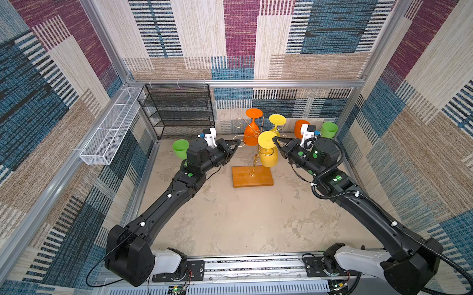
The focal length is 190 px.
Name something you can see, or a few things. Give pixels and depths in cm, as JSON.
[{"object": "black mesh shelf rack", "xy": [172, 109], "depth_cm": 111.5}]
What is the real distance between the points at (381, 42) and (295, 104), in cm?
46.0
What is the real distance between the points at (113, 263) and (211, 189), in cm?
58.8
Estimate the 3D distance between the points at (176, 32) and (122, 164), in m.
0.654
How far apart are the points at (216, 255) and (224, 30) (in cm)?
95.6
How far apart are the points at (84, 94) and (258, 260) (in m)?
0.942
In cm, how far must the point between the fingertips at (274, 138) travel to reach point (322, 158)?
21.2
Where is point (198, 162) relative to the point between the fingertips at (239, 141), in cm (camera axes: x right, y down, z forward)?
-12.5, 7.4, -15.9
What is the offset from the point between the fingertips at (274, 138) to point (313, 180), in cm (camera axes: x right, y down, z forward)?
8.4, 13.6, -15.5
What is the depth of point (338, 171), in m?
0.551
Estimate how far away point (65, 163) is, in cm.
60.3
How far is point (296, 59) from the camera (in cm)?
90.8
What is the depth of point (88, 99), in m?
0.717
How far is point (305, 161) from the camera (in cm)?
60.0
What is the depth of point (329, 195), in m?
0.539
